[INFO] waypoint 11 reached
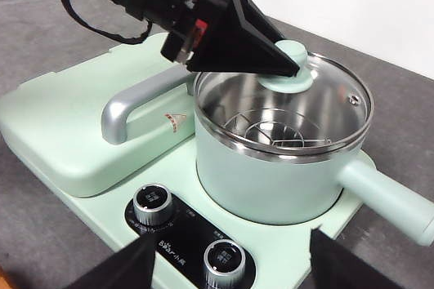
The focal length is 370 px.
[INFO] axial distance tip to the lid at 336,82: 24.3 cm.
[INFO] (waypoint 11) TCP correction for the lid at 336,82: Right 9.7 cm, then up 1.0 cm.
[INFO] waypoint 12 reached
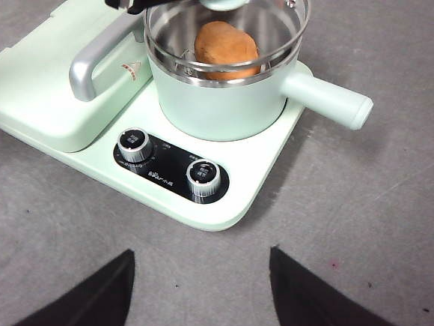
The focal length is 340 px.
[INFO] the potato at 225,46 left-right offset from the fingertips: Right 2.4 cm.
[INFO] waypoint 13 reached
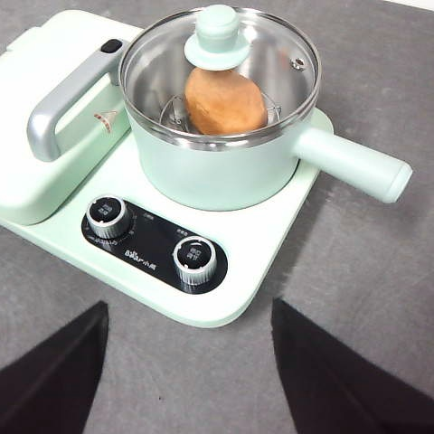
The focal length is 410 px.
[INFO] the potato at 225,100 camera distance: 31.4 cm.
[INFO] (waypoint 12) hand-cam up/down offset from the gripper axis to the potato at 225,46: Up 7.3 cm.
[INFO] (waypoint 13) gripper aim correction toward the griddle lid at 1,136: Left 17.0 cm, then up 0.5 cm.
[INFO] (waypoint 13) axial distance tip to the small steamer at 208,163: 19.0 cm.
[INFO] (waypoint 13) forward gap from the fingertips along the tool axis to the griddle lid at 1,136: 27.0 cm.
